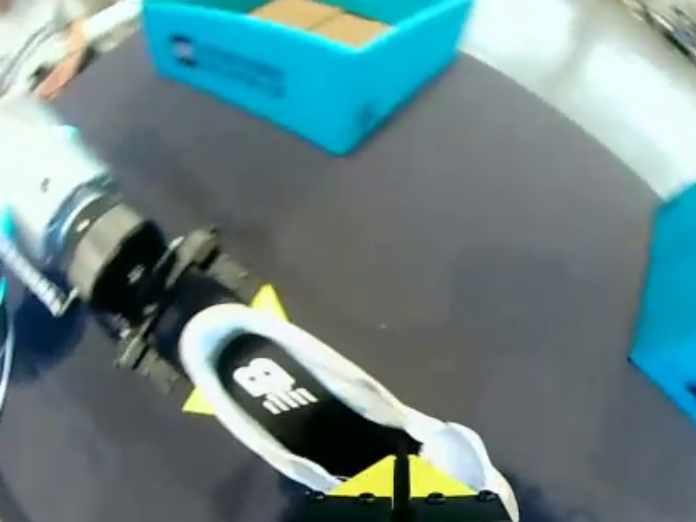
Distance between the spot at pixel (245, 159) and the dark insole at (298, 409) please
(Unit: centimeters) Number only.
27.6

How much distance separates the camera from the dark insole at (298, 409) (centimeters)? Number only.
24.3

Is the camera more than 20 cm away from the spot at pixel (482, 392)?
yes

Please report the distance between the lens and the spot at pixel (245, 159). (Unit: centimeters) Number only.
38.4

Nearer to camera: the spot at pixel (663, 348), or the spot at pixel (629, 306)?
spot at pixel (663, 348)

